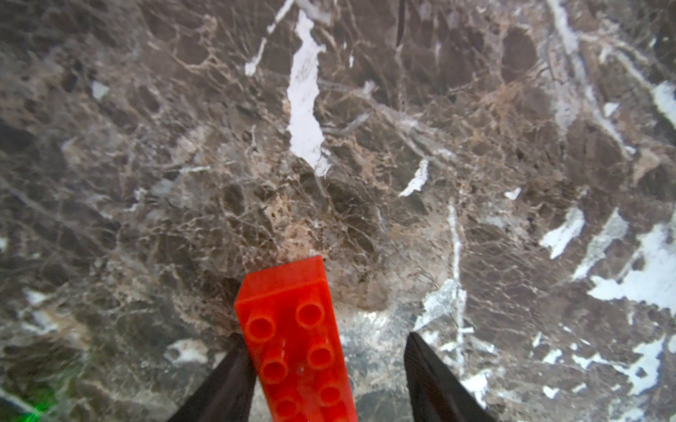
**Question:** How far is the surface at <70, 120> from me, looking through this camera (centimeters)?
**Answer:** The estimated depth of the surface at <70, 120> from the camera is 7.7 cm.

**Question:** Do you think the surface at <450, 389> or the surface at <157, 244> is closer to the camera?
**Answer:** Of the surface at <450, 389> and the surface at <157, 244>, the shallower in depth is the surface at <450, 389>.

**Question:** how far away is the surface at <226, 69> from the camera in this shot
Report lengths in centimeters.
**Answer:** The surface at <226, 69> appears at a camera distance of 7.9 cm.

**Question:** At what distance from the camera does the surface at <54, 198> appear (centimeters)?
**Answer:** Along the camera's viewing axis, the surface at <54, 198> is 8.1 cm out.

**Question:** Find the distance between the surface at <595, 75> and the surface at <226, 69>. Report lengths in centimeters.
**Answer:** Straight-line distance, the surface at <595, 75> to the surface at <226, 69>: 14.5 cm.

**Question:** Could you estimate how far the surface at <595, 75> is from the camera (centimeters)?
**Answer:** The surface at <595, 75> is at a depth of 9.7 cm.

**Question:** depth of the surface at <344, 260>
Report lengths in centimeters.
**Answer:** The surface at <344, 260> is at a depth of 10.0 cm.

